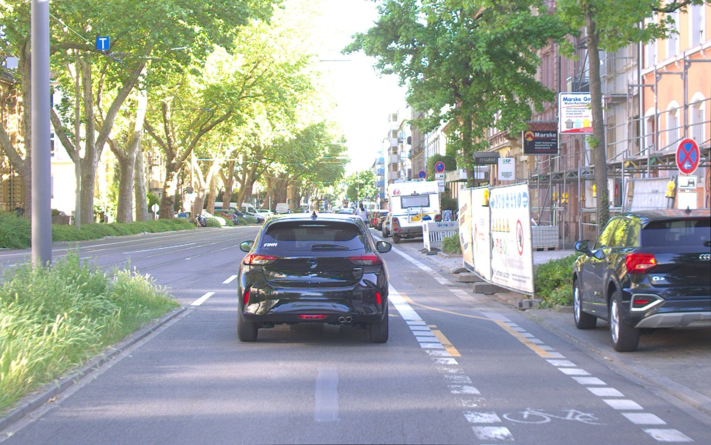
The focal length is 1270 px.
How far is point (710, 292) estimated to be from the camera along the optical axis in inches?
515

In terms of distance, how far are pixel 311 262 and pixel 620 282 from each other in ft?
10.9

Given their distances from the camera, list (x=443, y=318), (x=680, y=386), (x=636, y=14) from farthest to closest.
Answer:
(x=636, y=14)
(x=443, y=318)
(x=680, y=386)

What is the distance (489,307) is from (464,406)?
1028 cm

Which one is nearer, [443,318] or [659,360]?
[659,360]

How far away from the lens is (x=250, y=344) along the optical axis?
13.8 metres

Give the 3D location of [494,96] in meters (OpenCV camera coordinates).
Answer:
(4.34, -3.70, 39.08)

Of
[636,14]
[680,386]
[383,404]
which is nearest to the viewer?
[383,404]

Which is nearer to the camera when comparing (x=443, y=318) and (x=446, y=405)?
(x=446, y=405)

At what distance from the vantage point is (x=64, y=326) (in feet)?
38.4

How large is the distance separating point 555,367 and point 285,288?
115 inches

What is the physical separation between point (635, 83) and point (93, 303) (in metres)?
26.9

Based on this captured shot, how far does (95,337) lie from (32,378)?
211 centimetres

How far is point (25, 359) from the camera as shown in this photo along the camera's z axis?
10.1 metres

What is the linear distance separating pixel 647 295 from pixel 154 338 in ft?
18.2

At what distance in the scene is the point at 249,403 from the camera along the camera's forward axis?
9.90 meters

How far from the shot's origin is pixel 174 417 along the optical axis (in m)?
9.28

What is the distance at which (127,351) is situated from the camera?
42.2ft

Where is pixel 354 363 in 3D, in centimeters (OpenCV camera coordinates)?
(1, 144, 1259)

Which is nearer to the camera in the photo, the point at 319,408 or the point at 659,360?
the point at 319,408

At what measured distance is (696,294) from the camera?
13.0 metres

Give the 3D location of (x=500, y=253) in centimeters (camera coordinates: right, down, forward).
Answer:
(276, 66, 2367)

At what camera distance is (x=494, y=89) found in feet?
128
